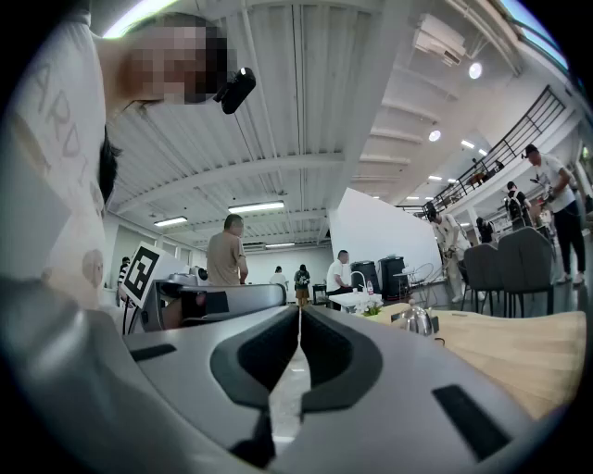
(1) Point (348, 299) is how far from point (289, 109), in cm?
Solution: 234.6 cm
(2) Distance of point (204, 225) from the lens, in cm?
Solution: 372.8 cm
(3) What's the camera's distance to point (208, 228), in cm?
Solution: 371.7 cm
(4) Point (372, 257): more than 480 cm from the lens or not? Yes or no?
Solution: No
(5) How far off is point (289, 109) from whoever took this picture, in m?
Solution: 1.276 m
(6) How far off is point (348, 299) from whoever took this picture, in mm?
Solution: 1568 mm
